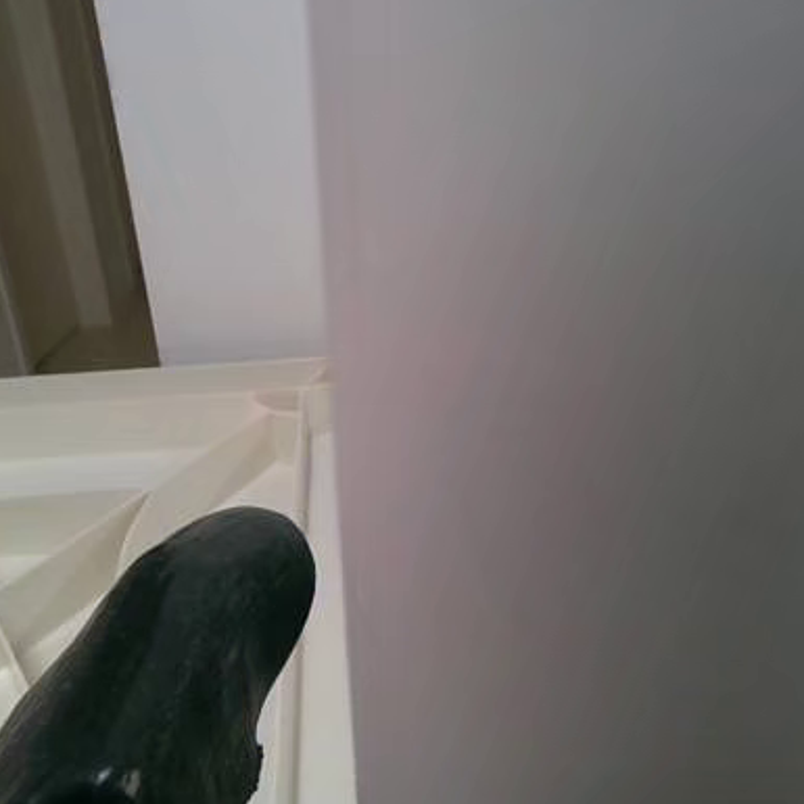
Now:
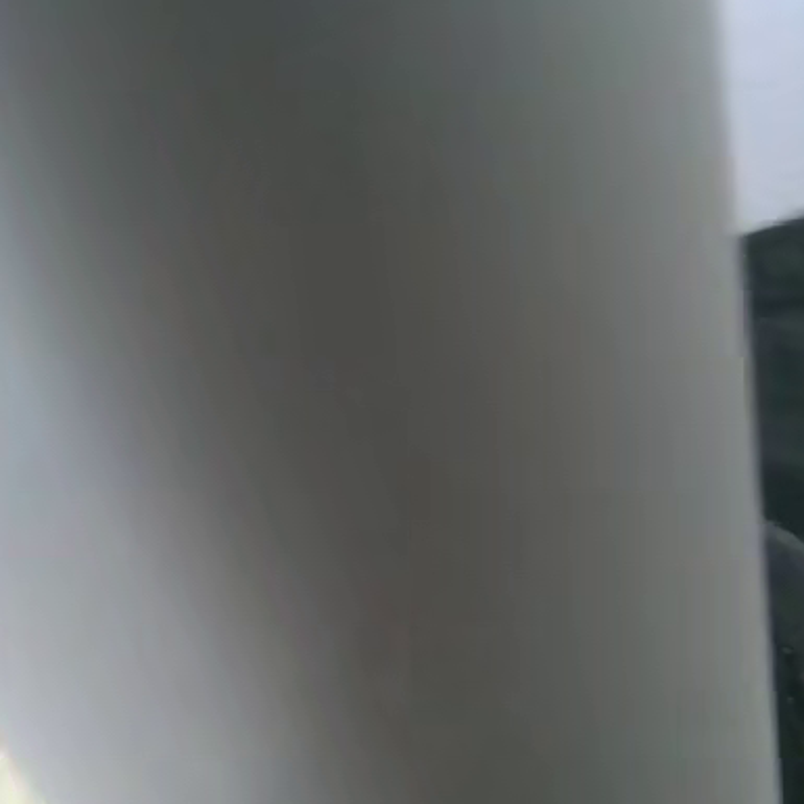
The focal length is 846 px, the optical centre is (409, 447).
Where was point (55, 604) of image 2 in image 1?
[574, 325]
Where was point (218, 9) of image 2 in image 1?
out of view
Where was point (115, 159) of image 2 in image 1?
out of view
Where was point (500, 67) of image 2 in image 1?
out of view
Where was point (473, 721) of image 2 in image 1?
out of view
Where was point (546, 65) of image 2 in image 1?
out of view
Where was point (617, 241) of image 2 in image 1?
out of view
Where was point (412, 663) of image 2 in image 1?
out of view
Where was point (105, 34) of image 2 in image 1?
out of view
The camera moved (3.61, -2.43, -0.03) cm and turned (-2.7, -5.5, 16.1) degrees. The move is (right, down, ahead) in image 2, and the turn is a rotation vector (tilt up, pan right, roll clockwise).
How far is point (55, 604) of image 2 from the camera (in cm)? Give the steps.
In image 1: (574, 325)
Lens distortion: small
With the camera's turn undone = (574, 325) rotated by (2.7, 5.5, -16.1) degrees = (613, 227)
Shift in x = 613 - 55 = 558 px
Pixels from centre = 613 - 409 = 204 px
Depth = (focal length * move right - pixels from centre * move ahead) / shift = (846 * 3.61 - 204 * (-0.03)) / 558 = (3054.06 - (-6.12)) / 558 = 3060.18 / 558 = 5.5 cm
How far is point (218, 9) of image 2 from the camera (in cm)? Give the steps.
In image 1: out of view, so can't triangulate
Estimated depth: about 4.2 cm
